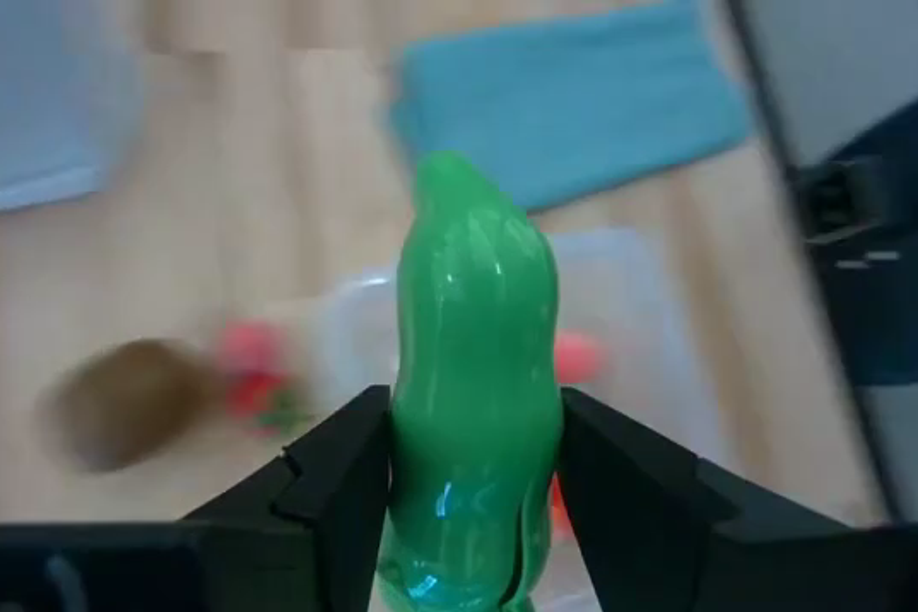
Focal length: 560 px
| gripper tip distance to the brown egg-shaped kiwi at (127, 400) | 0.20 m |
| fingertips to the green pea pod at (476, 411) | 0.02 m |
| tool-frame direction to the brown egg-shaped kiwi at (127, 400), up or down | down |
